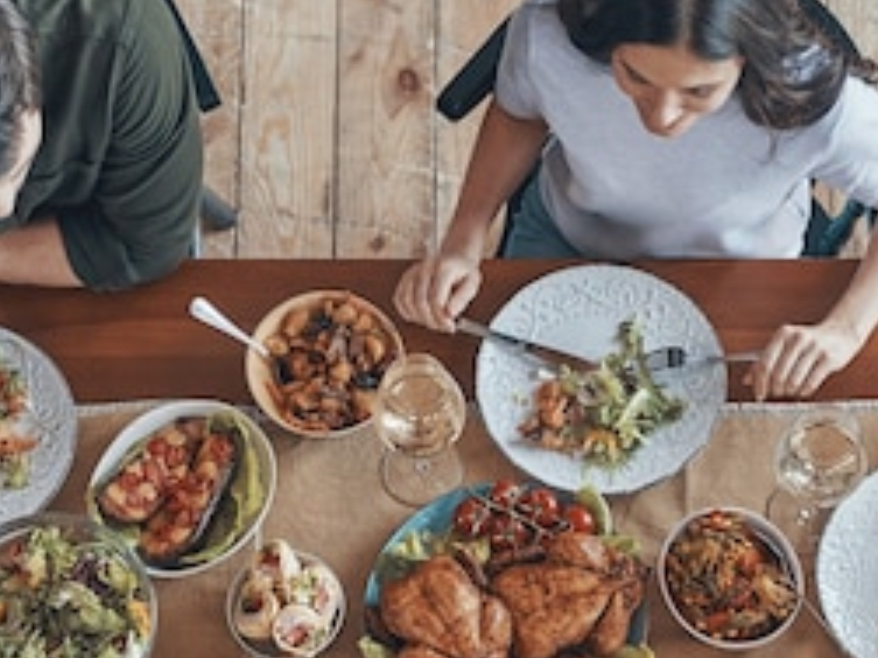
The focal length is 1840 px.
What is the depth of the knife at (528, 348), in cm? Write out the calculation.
Edges: (458, 324), (595, 369)
Physical span across the view ≈ 16.8 cm
Span in pixels = sqrt((595 - 458)^2 + (369 - 324)^2) = 144 px
Distance from the camera = focal length * physical span / span in pixels = 1840 * 16.8 / 144 = 214.7 cm
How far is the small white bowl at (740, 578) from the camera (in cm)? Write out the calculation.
Edges: (656, 578), (804, 578)
Physical span across the view ≈ 16.3 cm
Span in pixels = 804 - 656 = 148 px
Distance from the camera = focal length * physical span / span in pixels = 1840 * 16.3 / 148 = 202.6 cm
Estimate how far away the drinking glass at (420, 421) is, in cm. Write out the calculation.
Edges: (419, 352), (419, 507)
Physical span across the view ≈ 17.7 cm
Span in pixels = 507 - 352 = 155 px
Distance from the camera = focal length * physical span / span in pixels = 1840 * 17.7 / 155 = 210.1 cm
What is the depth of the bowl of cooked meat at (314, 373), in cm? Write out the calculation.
Edges: (245, 357), (402, 357)
Physical span across the view ≈ 18.1 cm
Span in pixels = 402 - 245 = 157 px
Distance from the camera = focal length * physical span / span in pixels = 1840 * 18.1 / 157 = 212.1 cm
